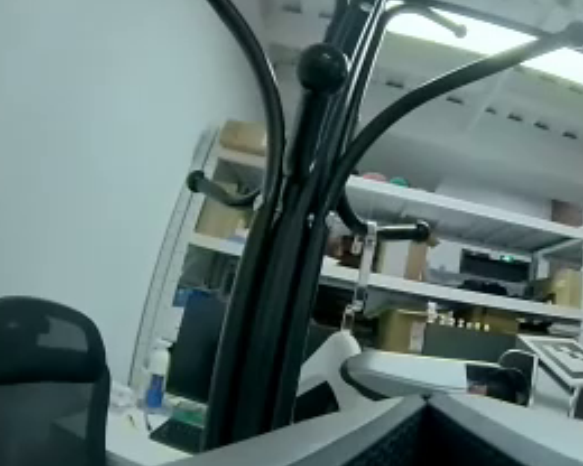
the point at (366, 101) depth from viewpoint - 2.4 m
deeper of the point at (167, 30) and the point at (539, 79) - the point at (539, 79)
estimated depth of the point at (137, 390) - 1.3 m
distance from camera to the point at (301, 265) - 0.2 m
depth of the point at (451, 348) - 1.0 m
